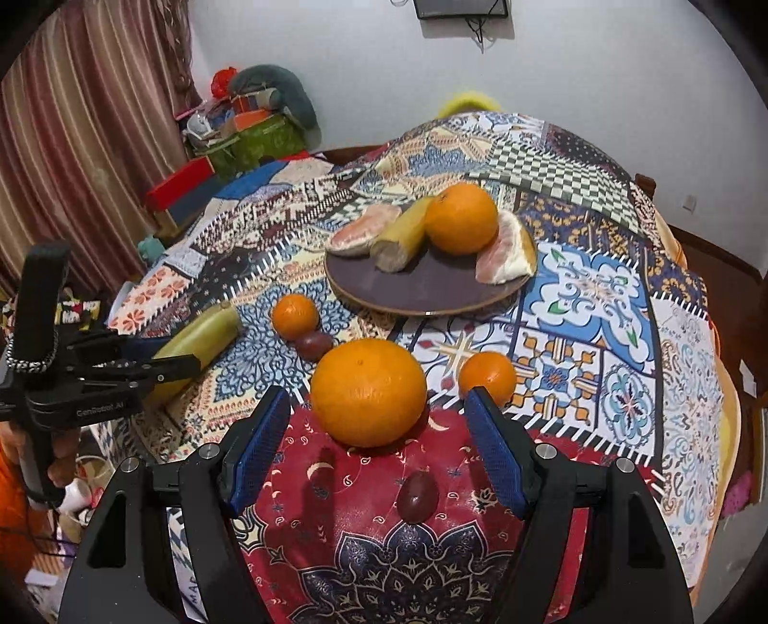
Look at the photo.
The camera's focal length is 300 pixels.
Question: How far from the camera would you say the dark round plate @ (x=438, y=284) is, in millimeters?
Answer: I'd estimate 235 millimeters.

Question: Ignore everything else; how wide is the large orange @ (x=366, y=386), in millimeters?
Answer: Somewhere near 60 millimeters.

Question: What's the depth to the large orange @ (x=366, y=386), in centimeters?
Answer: 13.8 centimeters, roughly.

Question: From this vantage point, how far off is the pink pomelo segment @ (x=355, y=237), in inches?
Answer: Its depth is about 10.7 inches.

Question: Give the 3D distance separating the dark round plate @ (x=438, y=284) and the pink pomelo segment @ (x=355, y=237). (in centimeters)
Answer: Close to 9.2 centimeters.

